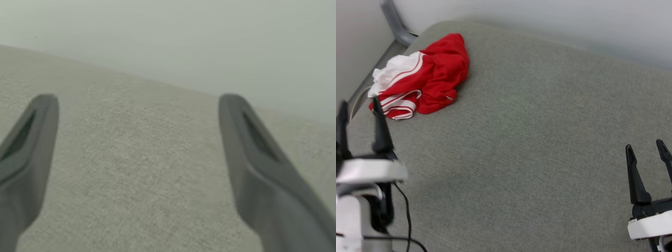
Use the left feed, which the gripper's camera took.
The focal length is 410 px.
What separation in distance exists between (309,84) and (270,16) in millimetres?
107

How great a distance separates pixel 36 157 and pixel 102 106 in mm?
326

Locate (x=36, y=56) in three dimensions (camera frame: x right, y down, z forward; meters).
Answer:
(-0.187, -0.099, 0.558)

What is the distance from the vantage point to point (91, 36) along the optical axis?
74.2cm

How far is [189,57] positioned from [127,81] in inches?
7.77

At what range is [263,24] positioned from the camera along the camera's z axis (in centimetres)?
56.1

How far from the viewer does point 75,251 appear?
0.248 meters

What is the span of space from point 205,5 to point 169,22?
70 mm

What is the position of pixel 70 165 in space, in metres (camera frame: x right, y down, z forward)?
(-0.076, 0.031, 0.318)

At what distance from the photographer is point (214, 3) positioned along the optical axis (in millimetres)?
582

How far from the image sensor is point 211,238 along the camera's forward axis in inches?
10.20

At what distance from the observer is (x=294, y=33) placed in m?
0.546

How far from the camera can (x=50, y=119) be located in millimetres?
98

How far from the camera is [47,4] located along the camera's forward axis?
0.763 meters

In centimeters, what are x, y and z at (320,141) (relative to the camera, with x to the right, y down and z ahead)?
(13.1, 1.2, 36.6)

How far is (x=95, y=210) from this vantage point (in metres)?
0.277
